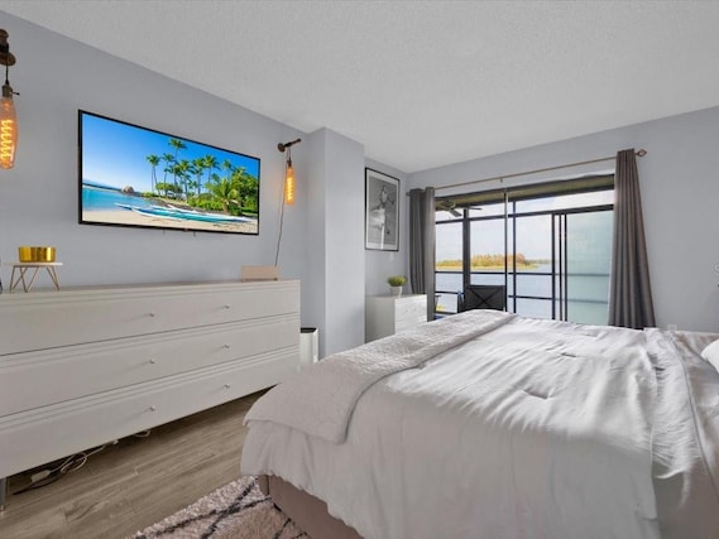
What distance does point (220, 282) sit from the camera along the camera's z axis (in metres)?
2.68

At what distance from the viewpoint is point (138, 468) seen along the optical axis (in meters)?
1.88

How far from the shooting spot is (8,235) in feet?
6.50

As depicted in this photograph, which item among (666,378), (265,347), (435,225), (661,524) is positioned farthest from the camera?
(435,225)

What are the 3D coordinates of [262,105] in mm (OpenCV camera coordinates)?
(-901, -1541, 3021)

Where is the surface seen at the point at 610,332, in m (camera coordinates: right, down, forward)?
(1.67, 0.42, 2.02)

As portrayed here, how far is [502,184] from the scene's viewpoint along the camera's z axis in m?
4.24

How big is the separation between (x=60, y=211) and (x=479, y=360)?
107 inches

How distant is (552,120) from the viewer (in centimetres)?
320

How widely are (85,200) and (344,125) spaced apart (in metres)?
2.33

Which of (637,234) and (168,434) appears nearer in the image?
(168,434)

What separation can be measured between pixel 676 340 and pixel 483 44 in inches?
86.2

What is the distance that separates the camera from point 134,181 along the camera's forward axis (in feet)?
7.78

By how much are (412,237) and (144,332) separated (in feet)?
12.4

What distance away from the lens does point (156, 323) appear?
6.83ft

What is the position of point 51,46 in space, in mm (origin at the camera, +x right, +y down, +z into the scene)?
(-1962, -1430, 2125)

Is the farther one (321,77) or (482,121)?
(482,121)

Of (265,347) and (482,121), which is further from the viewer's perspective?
(482,121)

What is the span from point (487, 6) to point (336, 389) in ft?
7.32

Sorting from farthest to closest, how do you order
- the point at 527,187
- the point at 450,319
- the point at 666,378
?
the point at 527,187, the point at 450,319, the point at 666,378

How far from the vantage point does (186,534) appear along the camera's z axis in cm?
140

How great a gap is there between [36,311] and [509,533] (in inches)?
88.8

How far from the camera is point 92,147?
2202 millimetres
